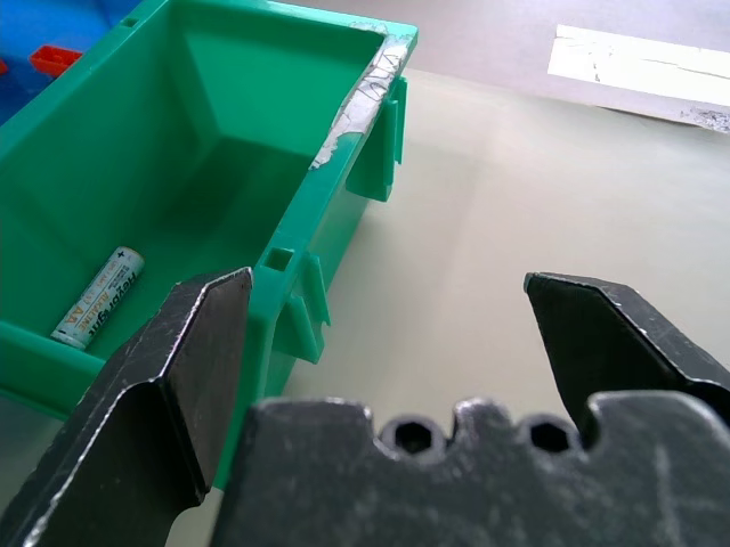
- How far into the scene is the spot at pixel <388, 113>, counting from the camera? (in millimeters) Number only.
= 198
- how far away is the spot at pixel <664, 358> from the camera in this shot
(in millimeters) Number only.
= 61
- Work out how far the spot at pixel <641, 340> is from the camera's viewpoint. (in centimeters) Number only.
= 6.4
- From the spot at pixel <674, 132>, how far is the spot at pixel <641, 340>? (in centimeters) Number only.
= 30.6
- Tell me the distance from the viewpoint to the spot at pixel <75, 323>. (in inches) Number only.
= 8.0
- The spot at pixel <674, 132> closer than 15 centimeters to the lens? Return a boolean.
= false
